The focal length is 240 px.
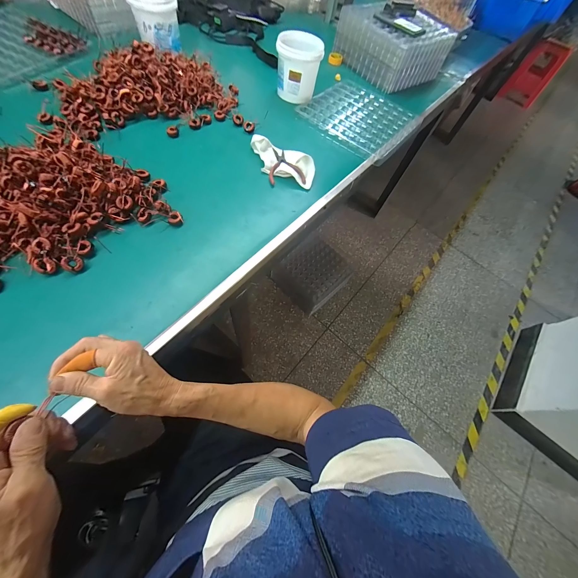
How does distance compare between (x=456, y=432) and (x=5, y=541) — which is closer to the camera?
(x=5, y=541)

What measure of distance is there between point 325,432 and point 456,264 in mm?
1529

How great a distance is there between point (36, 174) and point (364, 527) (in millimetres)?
648

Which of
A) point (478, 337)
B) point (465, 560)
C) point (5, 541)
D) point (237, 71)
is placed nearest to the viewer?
point (465, 560)

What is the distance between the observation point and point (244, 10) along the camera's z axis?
891mm

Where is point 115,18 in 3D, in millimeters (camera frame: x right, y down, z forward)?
(-509, -792, 710)

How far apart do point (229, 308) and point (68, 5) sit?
1.09m

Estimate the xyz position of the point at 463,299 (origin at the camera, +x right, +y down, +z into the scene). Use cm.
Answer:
(96.7, 6.0, 134.5)

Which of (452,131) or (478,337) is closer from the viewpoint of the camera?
(478,337)

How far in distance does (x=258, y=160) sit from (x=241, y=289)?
1.067 ft

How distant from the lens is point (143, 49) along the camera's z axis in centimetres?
57.5

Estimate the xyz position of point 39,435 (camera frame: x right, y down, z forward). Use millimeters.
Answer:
(-239, 140, 233)

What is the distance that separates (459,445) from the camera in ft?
3.32

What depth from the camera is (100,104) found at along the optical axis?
1.796 feet

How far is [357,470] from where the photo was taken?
0.21 meters

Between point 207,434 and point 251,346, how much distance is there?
0.65 meters

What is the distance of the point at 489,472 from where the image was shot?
1.01 m

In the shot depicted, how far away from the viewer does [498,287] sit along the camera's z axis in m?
1.38

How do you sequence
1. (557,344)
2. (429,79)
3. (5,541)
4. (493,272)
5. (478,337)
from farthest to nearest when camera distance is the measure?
(493,272) → (478,337) → (557,344) → (429,79) → (5,541)

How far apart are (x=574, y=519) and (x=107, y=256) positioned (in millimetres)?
1812

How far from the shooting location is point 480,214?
1.64 meters

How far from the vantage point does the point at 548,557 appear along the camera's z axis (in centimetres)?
90.1
